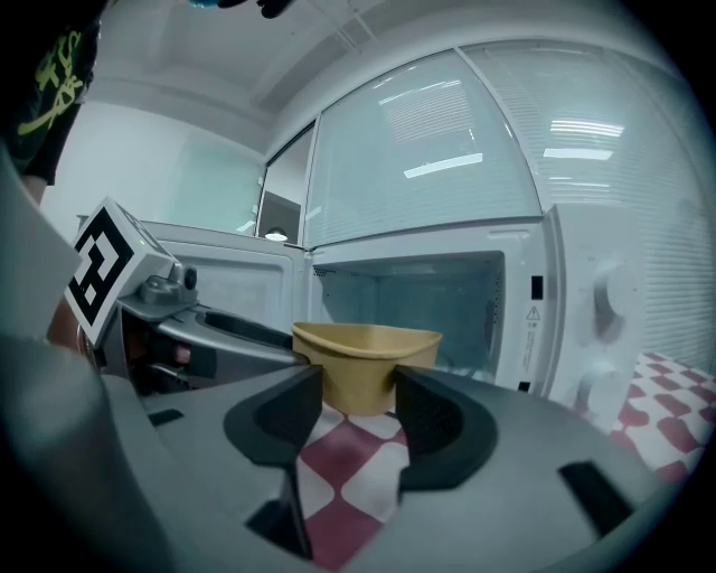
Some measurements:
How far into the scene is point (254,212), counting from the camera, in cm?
150.2 centimetres
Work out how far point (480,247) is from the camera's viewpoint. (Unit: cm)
14.6 centimetres
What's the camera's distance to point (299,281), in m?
0.283 metres
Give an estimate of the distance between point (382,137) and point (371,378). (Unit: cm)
97.2 centimetres
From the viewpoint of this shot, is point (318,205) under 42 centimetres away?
no
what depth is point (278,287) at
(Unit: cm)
26.1 centimetres
